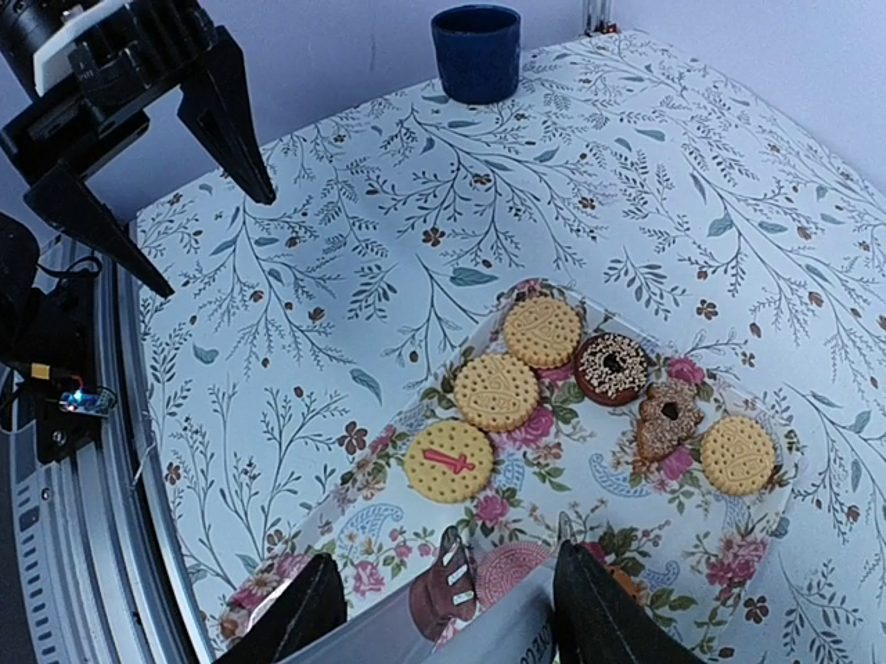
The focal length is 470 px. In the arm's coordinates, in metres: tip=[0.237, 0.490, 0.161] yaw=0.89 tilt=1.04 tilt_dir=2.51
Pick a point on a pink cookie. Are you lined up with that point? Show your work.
Pink cookie: pixel (508, 563)
Where the gripper would land if it went straight down: (477, 592)
Error right in the image ≈ 0.016 m
Error up in the image ≈ 0.015 m
Image right, in the arm's axes = (cos(yaw), sin(yaw)) = (cos(0.89), sin(0.89)) = (0.629, 0.777)
Image up, in the arm's axes = (-sin(yaw), cos(yaw)) = (-0.777, 0.629)
Move = error right · image right + error up · image up = 0.016 · (0.629, 0.777) + 0.015 · (-0.777, 0.629) = (-0.002, 0.022) m
New position = tip + move = (0.237, 0.490) + (-0.002, 0.022) = (0.235, 0.512) m
Distance to move = √((-0.002)² + 0.022²) = 0.022 m
Lined up (within 0.02 m)? 0.022 ≥ 0.02, so no
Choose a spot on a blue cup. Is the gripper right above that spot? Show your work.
Blue cup: pixel (475, 35)
Where the gripper would land if it went straight down: (477, 592)
Error right in the image ≈ 0.029 m
Error up in the image ≈ 0.429 m
Image right, in the arm's axes = (cos(yaw), sin(yaw)) = (cos(0.89), sin(0.89)) = (0.629, 0.777)
Image up, in the arm's axes = (-sin(yaw), cos(yaw)) = (-0.777, 0.629)
Move = error right · image right + error up · image up = 0.029 · (0.629, 0.777) + 0.429 · (-0.777, 0.629) = (-0.315, 0.292) m
New position = tip + move = (0.237, 0.490) + (-0.315, 0.292) = (-0.078, 0.782) m
Distance to move = √((-0.315)² + 0.292²) = 0.430 m
Lined up (within 0.02 m)? 0.430 ≥ 0.02, so no
